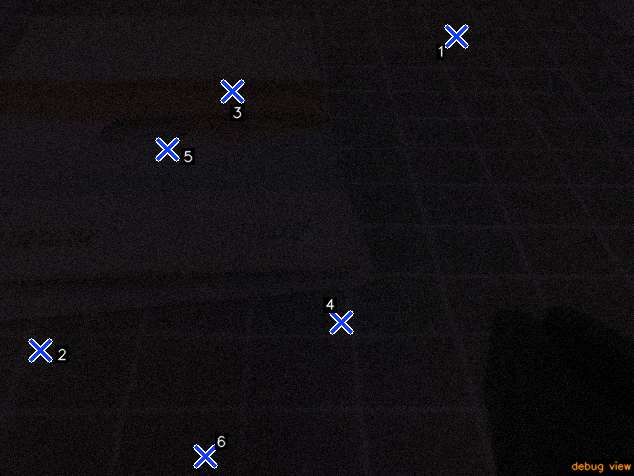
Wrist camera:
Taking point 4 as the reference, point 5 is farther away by 3.2 inches.
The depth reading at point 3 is 16.6 inches.
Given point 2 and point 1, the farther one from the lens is point 1.
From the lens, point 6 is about 9.0 inches away.
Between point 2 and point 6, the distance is 3.6 inches.
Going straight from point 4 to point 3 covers 8.4 inches.
